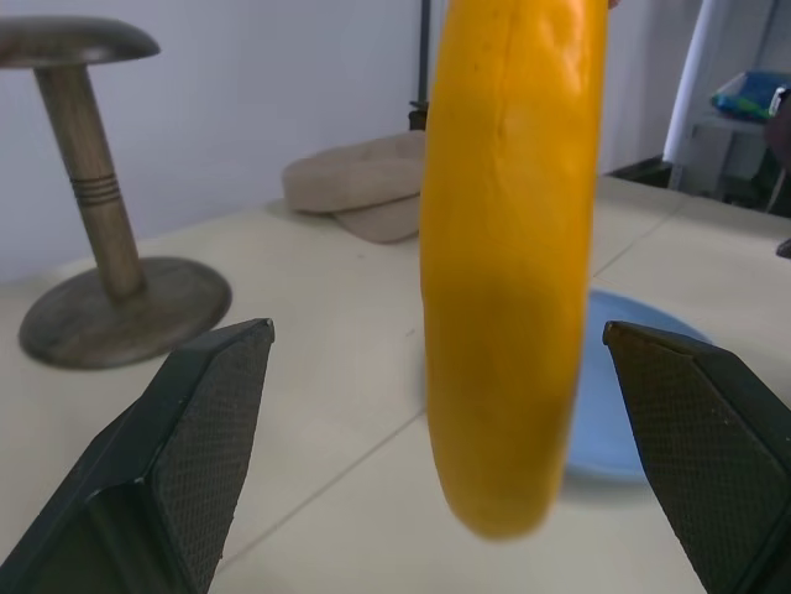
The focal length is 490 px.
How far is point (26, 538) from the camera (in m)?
0.05
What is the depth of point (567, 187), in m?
0.08
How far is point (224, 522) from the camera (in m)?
0.07
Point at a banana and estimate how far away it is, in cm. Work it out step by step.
Pixel: (512, 248)
Opposite edges: (420, 259), (587, 272)
Apparent size = √((587 − 420)² + (272 − 259)²) = 168 px
True size ≈ 2.9 cm
Depth = focal length × true size / apparent size = 490 × 2.9 / 168 = 8.5 cm
